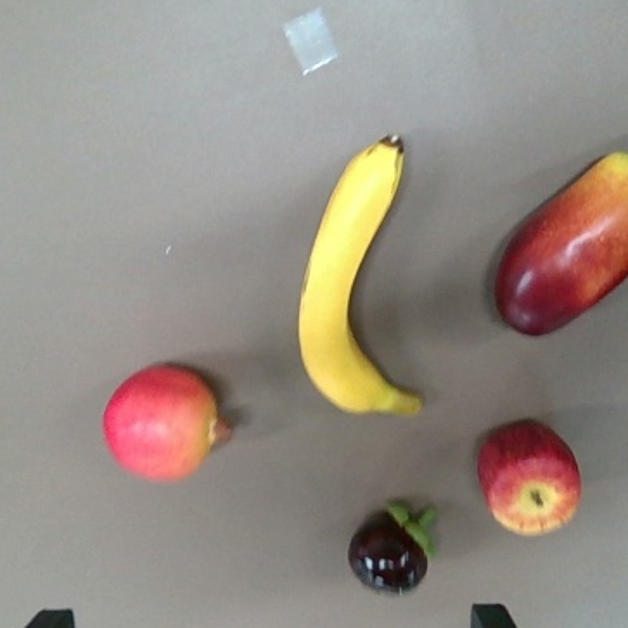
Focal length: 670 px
When the banana is moved to the apple, does it go right or left in the photo?
Right
quick one: in the image, would the banana go down or up to get to the apple?
Down
I need to know whether the apple is too wide for fingers that open to 5 cm. Is it?
Yes
